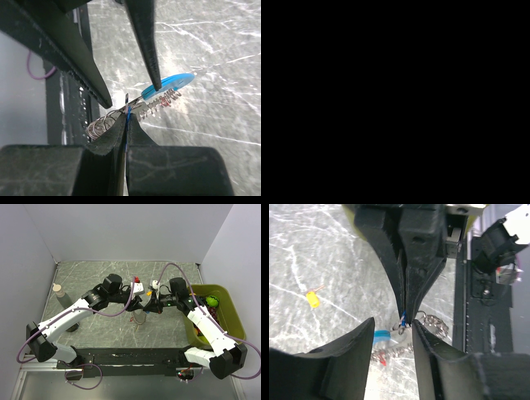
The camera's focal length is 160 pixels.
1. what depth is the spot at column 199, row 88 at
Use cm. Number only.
37.8
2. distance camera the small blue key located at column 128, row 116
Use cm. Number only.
13.4
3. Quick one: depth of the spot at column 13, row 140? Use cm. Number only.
44.6
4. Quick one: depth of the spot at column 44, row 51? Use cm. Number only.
7.9
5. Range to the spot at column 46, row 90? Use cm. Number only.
46.7
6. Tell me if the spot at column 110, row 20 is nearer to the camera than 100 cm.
Yep
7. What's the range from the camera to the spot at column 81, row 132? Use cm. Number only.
41.1
